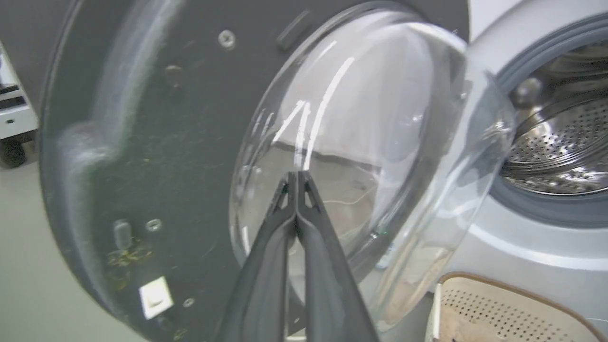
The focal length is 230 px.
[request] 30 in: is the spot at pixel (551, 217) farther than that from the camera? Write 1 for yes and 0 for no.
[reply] 0
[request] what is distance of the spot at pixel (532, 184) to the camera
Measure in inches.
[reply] 15.6
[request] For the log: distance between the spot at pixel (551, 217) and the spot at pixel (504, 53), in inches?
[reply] 12.0
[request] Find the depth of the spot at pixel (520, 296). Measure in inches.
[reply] 17.7
